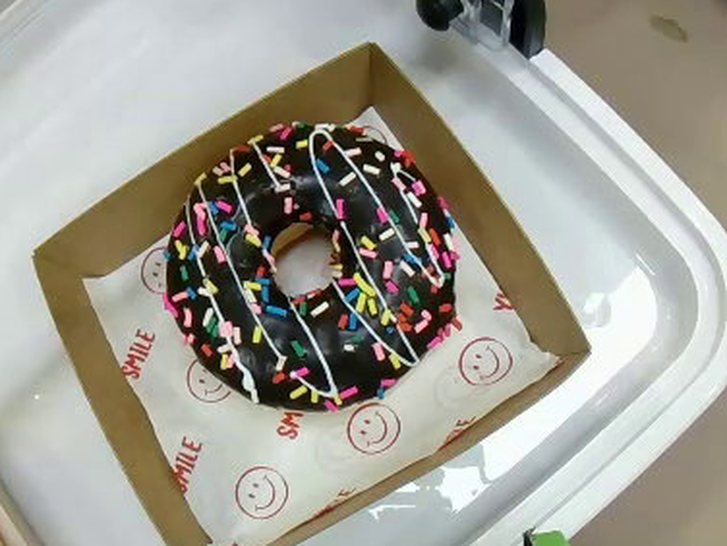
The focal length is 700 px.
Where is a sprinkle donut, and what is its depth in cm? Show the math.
Location: (331, 347)
Endpoints: (167, 261), (455, 272)
Size in the image = √((455 − 167)² + (272 − 261)²) = 288 px
Physical size ≈ 9.1 cm
Distance = focal length × physical size / size in the image = 700 × 9.1 / 288 = 22.1 cm
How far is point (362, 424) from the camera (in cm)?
22.9
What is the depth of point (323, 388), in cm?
20.9
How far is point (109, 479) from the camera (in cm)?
24.9
